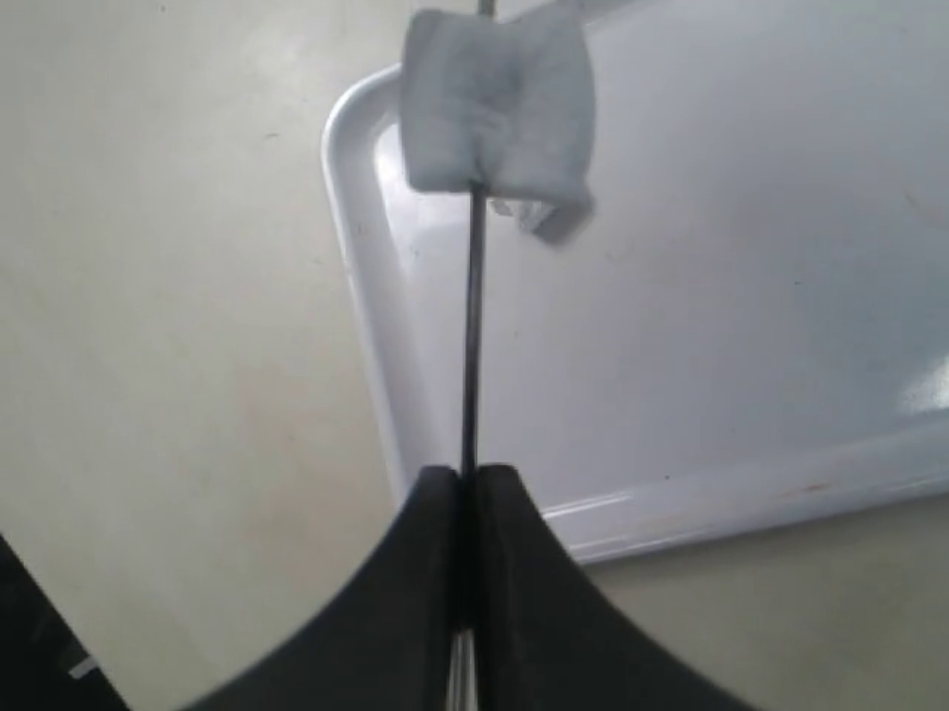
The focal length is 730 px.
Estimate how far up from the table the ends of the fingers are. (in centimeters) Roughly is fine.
14 cm
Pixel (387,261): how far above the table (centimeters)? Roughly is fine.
0 cm
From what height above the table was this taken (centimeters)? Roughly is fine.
25 cm
